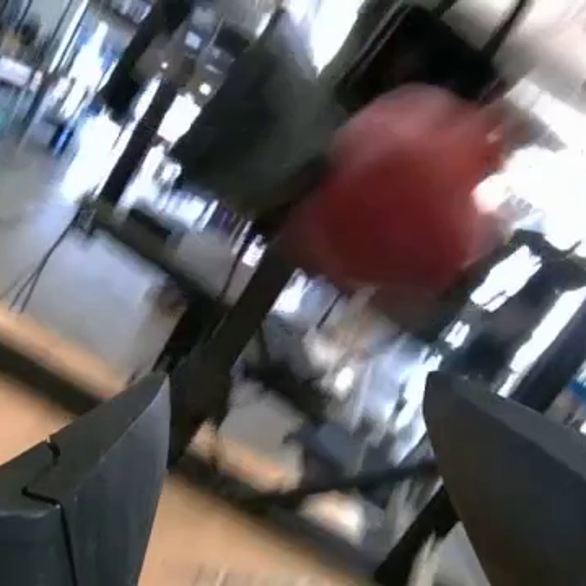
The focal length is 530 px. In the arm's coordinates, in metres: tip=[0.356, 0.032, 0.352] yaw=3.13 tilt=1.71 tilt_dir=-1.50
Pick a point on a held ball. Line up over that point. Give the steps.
Held ball: at (406, 179)
Going straight down, the gripper lands at: (295, 390)
Gap right in the picture ≈ -0.002 m
Gap up in the picture ≈ 0.005 m
Picture right, in the arm's axes = (cos(yaw), sin(yaw)) = (cos(3.13), sin(3.13)) = (-1.000, 0.012)
Picture up, in the arm's axes = (-sin(yaw), cos(yaw)) = (-0.012, -1.000)
Move = gap right · picture right + gap up · picture up = -0.002 · (-1.000, 0.012) + 0.005 · (-0.012, -1.000) = (0.002, -0.005) m
Goal = tip + move = (0.356, 0.032) + (0.002, -0.005) = (0.358, 0.027) m
Length of the move = √(0.002² + (-0.005)²) = 0.005 m
Lined up before the move (within 0.02 m)? 0.005 < 0.02, so yes
